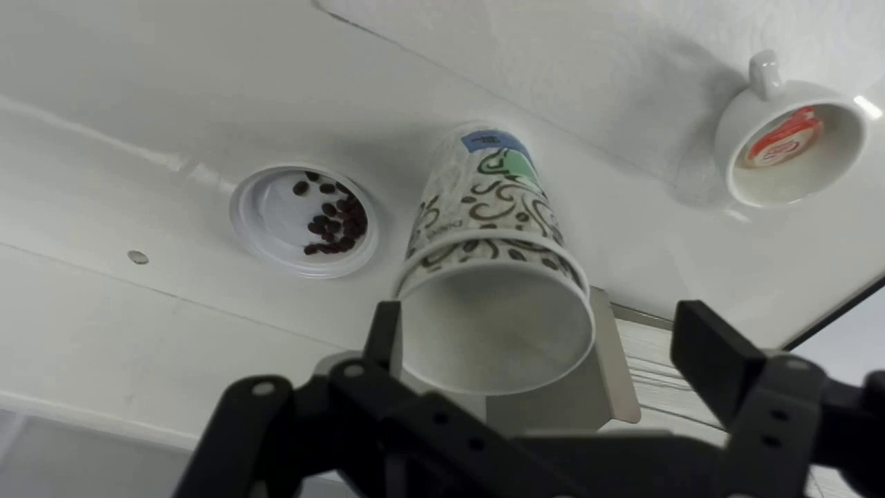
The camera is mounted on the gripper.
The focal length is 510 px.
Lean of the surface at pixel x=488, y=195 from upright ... 8 degrees
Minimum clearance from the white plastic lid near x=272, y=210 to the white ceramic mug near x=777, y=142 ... 19 centimetres
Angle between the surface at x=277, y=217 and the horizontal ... 2 degrees
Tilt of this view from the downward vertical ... 43 degrees
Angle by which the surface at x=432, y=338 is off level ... 55 degrees
